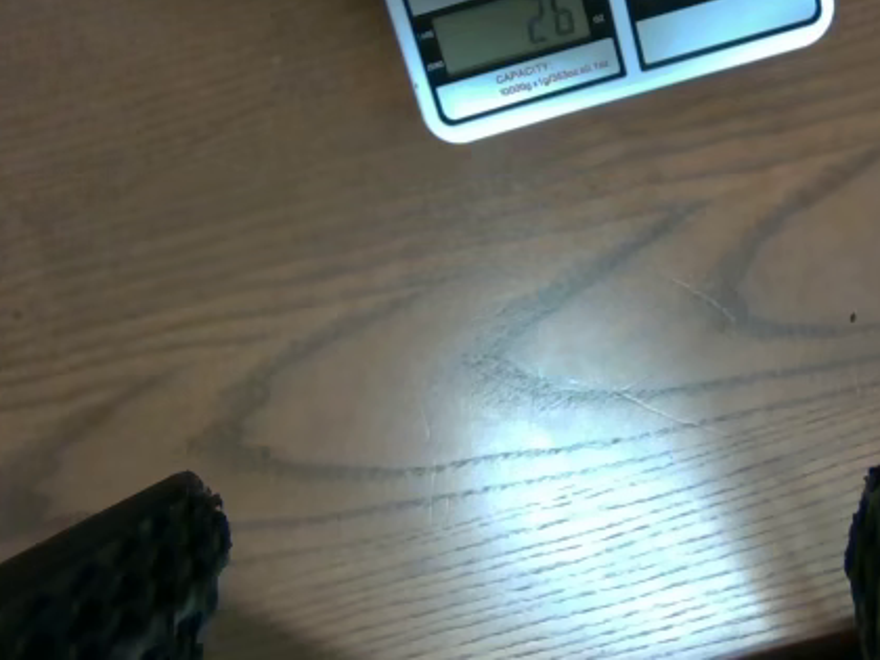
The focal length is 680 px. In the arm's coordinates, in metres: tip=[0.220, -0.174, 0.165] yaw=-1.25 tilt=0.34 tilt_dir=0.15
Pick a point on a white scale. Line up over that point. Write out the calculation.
White scale: pixel (568, 7)
Spot straight below the gripper: (514, 314)
Error right in the picture ≈ 0.017 m
Error up in the picture ≈ 0.111 m
Picture right, in the arm's axes = (cos(yaw), sin(yaw)) = (cos(-1.25), sin(-1.25)) = (0.315, -0.949)
Picture up, in the arm's axes = (-sin(yaw), cos(yaw)) = (0.949, 0.315)
Move = error right × picture right + error up × picture up = 0.017 × (0.315, -0.949) + 0.111 × (0.949, 0.315) = (0.111, 0.019) m
Goal = tip + move = (0.220, -0.174) + (0.111, 0.019) = (0.331, -0.155) m
Length of the move = √(0.111² + 0.019²) = 0.113 m
Already lined up (within 0.02 m)? 0.113 ≥ 0.02, so no
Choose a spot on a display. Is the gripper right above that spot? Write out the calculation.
Display: pixel (531, 22)
Spot straight below the gripper: (514, 314)
Error right in the picture ≈ 0.005 m
Error up in the picture ≈ 0.106 m
Picture right, in the arm's axes = (cos(yaw), sin(yaw)) = (cos(-1.25), sin(-1.25)) = (0.315, -0.949)
Picture up, in the arm's axes = (-sin(yaw), cos(yaw)) = (0.949, 0.315)
Move = error right × picture right + error up × picture up = 0.005 × (0.315, -0.949) + 0.106 × (0.949, 0.315) = (0.102, 0.029) m
Goal = tip + move = (0.220, -0.174) + (0.102, 0.029) = (0.322, -0.145) m
Length of the move = √(0.102² + 0.029²) = 0.106 m
Lined up (within 0.02 m)? 0.106 ≥ 0.02, so no
